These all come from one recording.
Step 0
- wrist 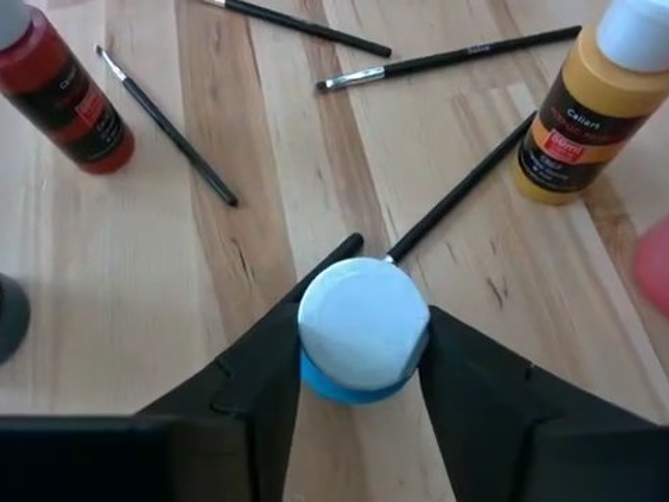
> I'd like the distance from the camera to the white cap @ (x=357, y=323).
That's 3.5 in.
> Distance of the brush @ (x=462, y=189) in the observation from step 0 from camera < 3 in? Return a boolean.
false
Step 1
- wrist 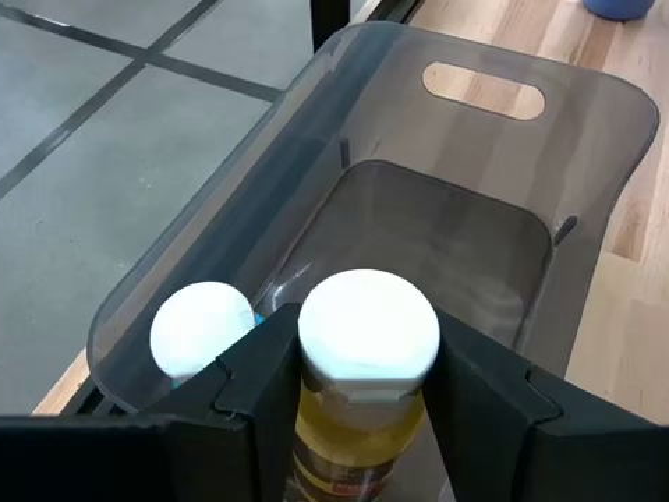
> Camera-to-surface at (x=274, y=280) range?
Somewhere near 9.3 in.
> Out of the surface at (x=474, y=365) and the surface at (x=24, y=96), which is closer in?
The surface at (x=474, y=365) is in front.
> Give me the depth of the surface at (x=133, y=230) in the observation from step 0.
Roughly 8.4 in.
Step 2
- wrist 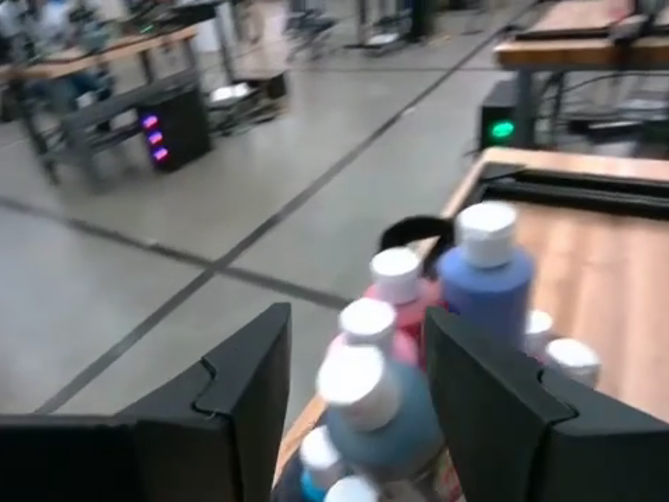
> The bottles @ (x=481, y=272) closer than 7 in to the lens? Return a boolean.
false
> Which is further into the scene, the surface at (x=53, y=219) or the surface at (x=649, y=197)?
the surface at (x=53, y=219)
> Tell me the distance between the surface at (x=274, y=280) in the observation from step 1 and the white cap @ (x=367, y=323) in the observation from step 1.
That's roughly 6.1 in.
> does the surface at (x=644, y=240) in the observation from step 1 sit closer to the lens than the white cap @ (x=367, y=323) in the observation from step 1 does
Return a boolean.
false
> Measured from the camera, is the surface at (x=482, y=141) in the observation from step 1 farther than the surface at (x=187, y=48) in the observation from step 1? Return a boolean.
false
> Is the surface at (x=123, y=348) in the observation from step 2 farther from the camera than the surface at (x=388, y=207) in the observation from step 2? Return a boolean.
false
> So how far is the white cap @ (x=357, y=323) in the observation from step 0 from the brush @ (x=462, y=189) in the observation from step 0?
Just about 5.3 in.
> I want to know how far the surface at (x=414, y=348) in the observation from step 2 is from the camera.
That's 10.0 in.
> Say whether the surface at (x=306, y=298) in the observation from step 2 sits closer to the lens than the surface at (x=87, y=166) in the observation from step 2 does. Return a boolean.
true
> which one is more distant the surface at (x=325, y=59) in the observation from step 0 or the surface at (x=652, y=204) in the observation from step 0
the surface at (x=325, y=59) in the observation from step 0
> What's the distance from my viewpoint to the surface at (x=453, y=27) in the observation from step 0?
9.8 in.
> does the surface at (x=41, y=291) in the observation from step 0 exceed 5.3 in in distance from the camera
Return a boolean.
true
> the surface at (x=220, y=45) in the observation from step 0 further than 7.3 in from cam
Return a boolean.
true
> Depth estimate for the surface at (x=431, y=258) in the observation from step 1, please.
I'd estimate 9.4 in.
